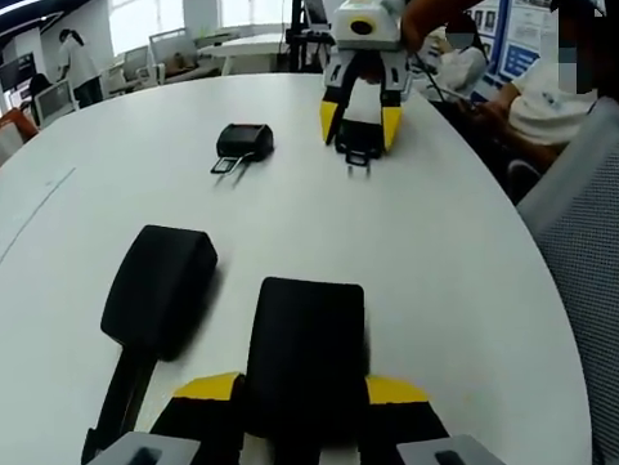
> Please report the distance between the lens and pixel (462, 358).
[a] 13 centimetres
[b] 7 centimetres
[a] 13 centimetres
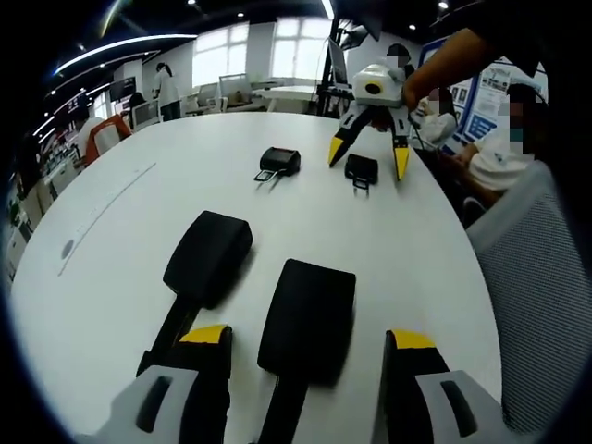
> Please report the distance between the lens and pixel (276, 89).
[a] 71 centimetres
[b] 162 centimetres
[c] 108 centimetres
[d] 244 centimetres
[b] 162 centimetres
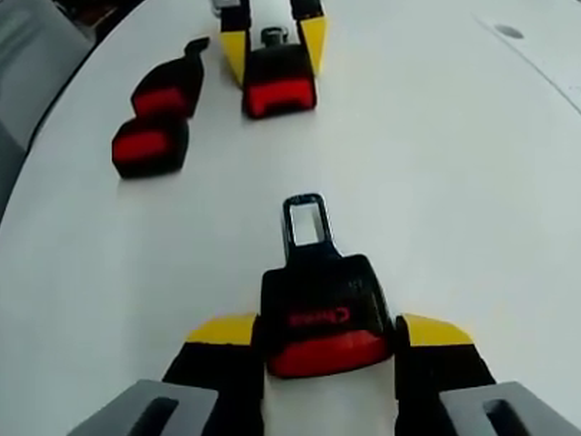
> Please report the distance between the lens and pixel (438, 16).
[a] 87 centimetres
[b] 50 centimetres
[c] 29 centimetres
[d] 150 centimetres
[c] 29 centimetres
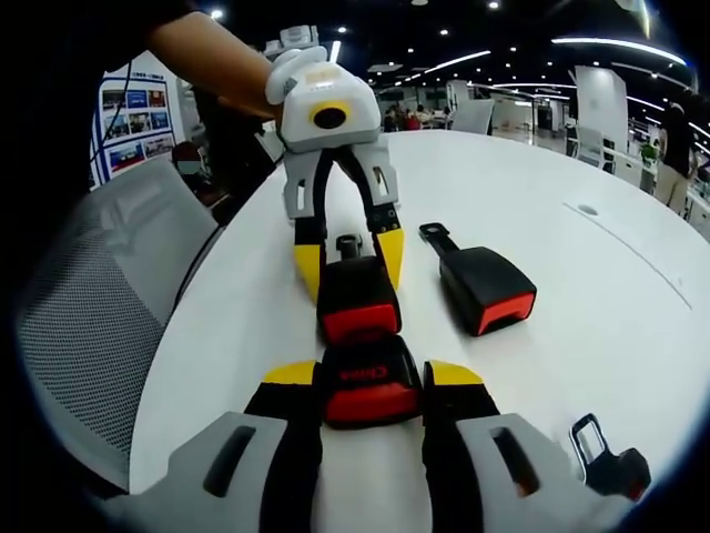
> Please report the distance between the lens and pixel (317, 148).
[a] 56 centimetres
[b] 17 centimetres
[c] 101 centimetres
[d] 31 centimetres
[b] 17 centimetres
